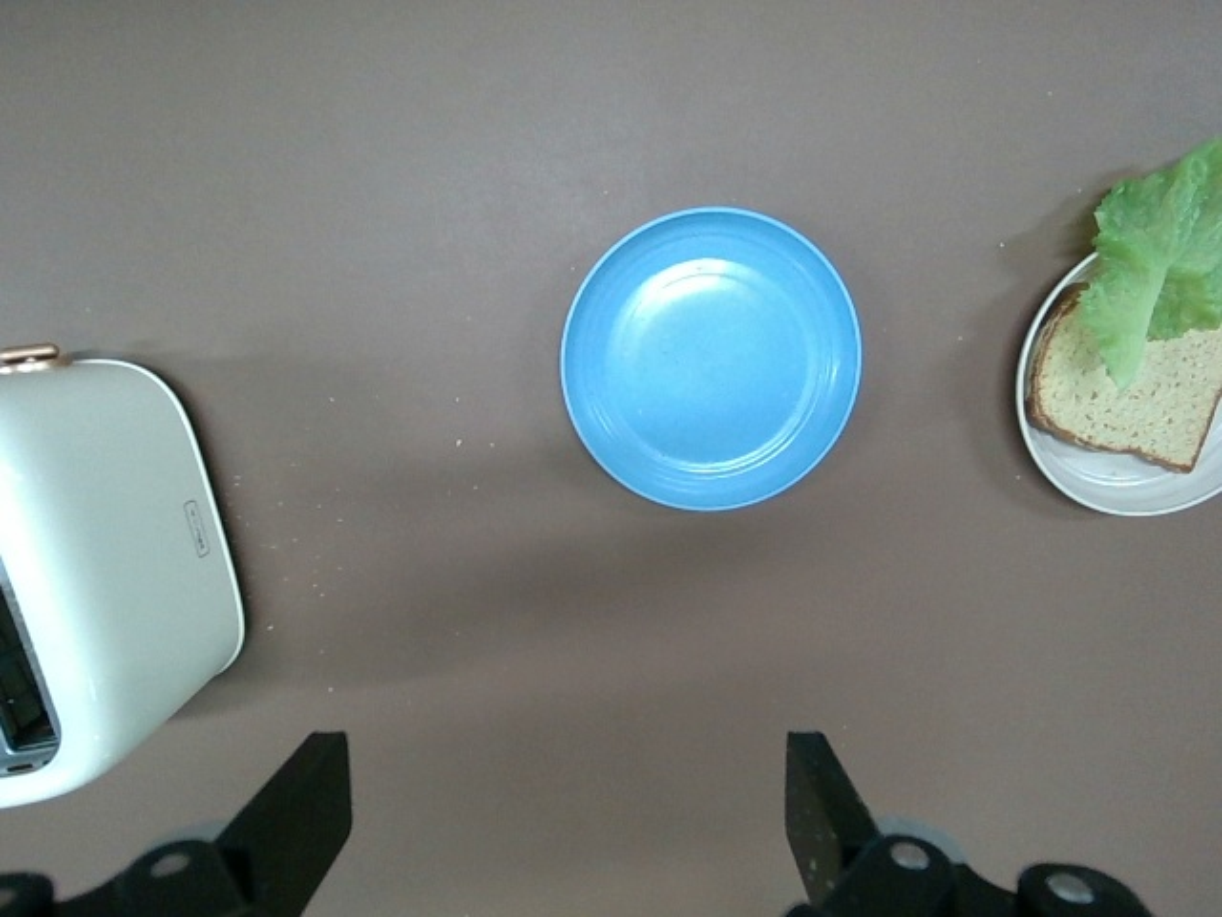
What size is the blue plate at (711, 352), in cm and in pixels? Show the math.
Physical size ≈ 19.8 cm
Edge pixels: (711, 209), (711, 509)
Size in the image = 509 - 209 = 300 px
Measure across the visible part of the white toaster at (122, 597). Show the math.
Physical size ≈ 24.2 cm
Edge pixels: (122, 362), (122, 757)
Size in the image = 757 - 362 = 395 px
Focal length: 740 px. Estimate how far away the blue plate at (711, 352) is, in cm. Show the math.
Depth = focal length · physical size / size in the image = 740 · 19.8 / 300 = 48.8 cm
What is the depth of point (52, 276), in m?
0.483
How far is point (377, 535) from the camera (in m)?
0.528
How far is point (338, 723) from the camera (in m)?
0.559
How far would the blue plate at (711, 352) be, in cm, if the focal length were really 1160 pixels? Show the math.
Depth = focal length · physical size / size in the image = 1160 · 19.8 / 300 = 76.6 cm
